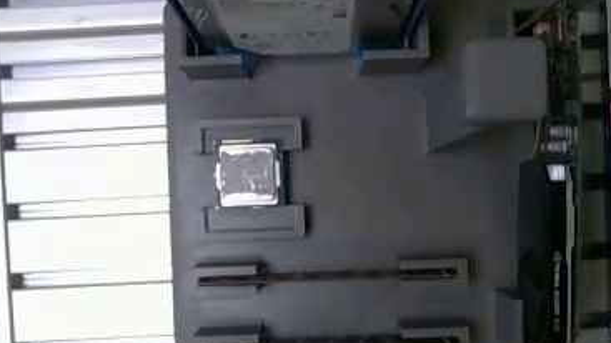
depth at the small silver CPU chip	35.1 cm
the small silver CPU chip est. width	3.4 cm
